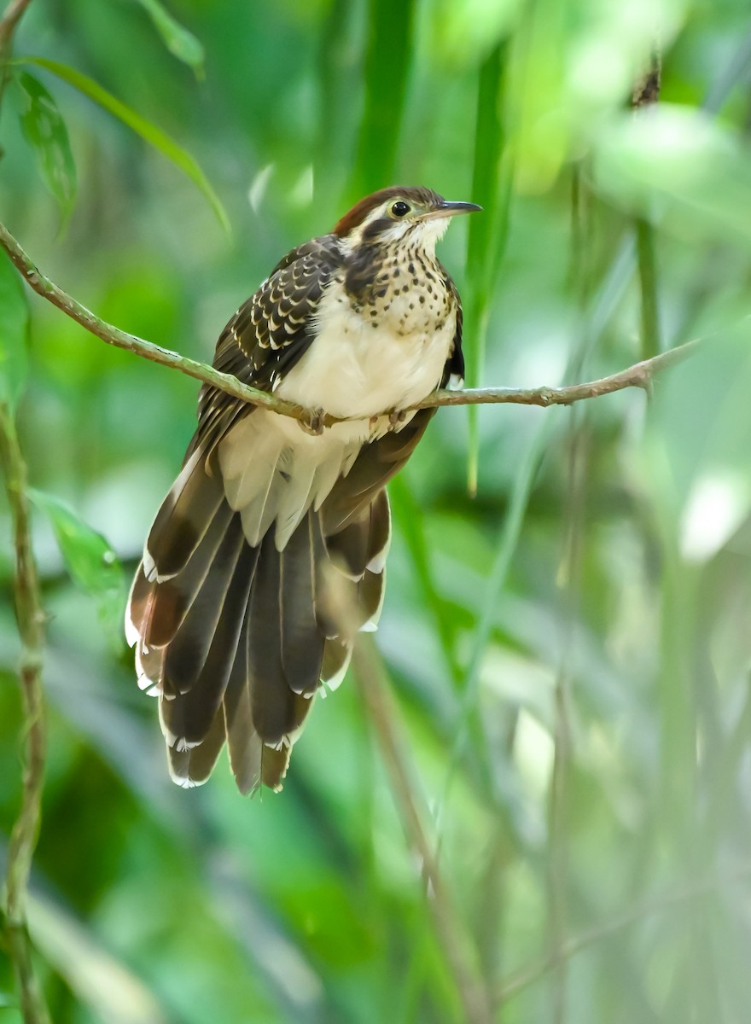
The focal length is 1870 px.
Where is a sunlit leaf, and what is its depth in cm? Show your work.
Location: (137, 128)
Edges: (25, 56), (229, 229)
Span in pixels = √((229 - 25)² + (229 - 56)²) = 267 px
Real span ≈ 9.9 cm
Distance from the camera = focal length · real span / span in pixels = 1870 · 9.9 / 267 = 69.3 cm
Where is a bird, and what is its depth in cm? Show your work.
Location: (293, 488)
Edges: (183, 783), (404, 189)
Span in pixels = √((404 - 183)² + (783 - 189)²) = 634 px
Real span ≈ 26.9 cm
Distance from the camera = focal length · real span / span in pixels = 1870 · 26.9 / 634 = 79.3 cm
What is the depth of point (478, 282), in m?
0.636
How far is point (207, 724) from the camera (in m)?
0.746
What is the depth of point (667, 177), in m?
0.421
